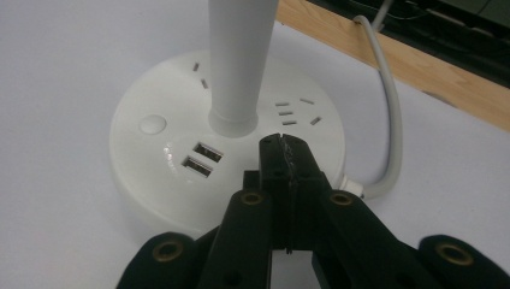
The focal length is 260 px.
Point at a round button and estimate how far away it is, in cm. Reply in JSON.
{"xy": [152, 127], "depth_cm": 12.3}
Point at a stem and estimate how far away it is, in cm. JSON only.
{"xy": [238, 66], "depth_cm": 9.5}
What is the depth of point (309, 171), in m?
0.080
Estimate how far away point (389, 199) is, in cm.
15.1
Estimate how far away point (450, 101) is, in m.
0.243
